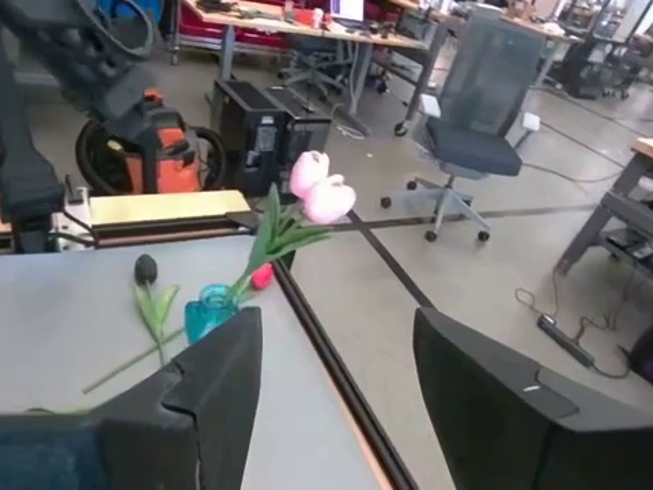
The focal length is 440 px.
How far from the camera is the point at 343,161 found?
3.26m

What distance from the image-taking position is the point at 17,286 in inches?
23.31

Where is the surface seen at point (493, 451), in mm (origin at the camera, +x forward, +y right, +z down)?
(71, 26, 33)

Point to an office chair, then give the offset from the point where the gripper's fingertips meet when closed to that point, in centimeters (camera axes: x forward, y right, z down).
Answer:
(472, 95), offset (251.9, 84.4, -88.7)

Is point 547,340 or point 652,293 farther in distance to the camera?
point 652,293

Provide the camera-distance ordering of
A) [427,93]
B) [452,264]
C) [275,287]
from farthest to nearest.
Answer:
[427,93] > [452,264] > [275,287]

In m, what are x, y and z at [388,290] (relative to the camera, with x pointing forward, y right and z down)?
(2.175, 0.297, 0.223)

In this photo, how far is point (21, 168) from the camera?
0.56m

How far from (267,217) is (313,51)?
411.9 centimetres

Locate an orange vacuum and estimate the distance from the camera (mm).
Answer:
(153, 143), 1767 mm

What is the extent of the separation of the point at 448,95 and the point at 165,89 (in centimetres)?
218.0

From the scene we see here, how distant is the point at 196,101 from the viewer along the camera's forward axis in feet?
11.07

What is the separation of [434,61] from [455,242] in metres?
1.73

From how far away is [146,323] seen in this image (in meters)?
0.61

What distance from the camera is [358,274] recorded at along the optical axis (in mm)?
2218

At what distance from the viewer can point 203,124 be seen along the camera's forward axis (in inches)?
121.28

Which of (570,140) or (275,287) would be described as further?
(570,140)

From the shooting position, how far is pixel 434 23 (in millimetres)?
3479

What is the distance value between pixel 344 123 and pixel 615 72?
11.884 ft
